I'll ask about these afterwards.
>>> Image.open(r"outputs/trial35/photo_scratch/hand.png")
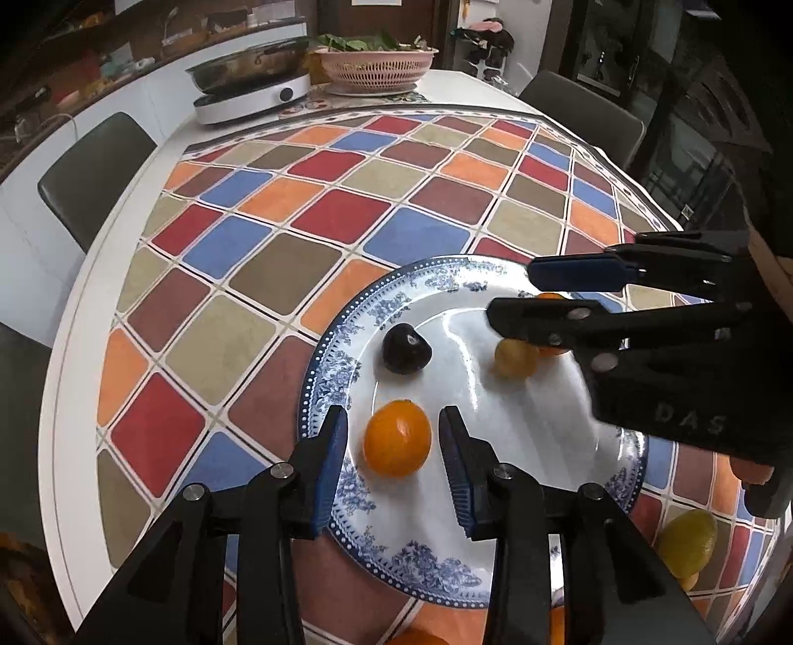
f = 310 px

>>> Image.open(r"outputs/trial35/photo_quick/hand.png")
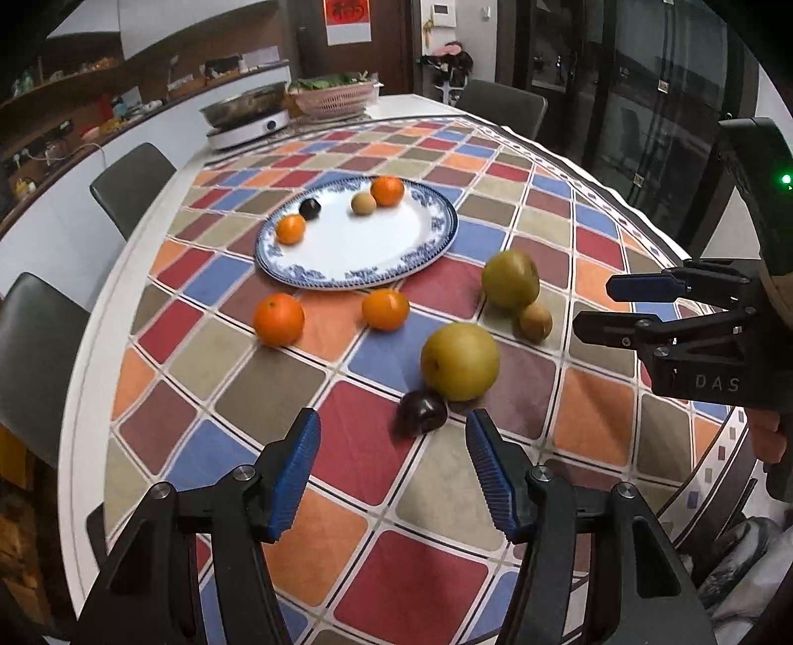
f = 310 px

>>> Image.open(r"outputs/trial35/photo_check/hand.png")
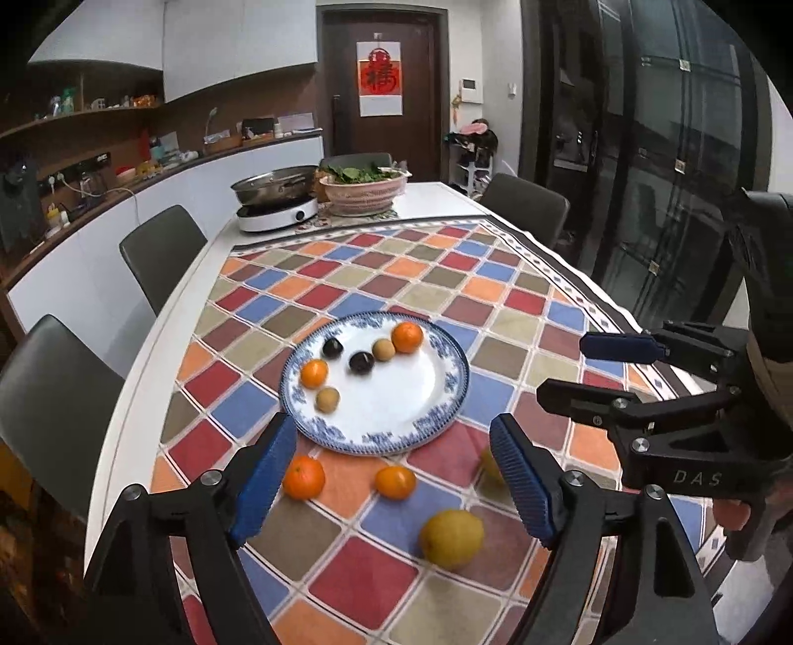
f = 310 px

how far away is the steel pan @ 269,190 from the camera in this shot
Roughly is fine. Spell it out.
sixty-nine centimetres
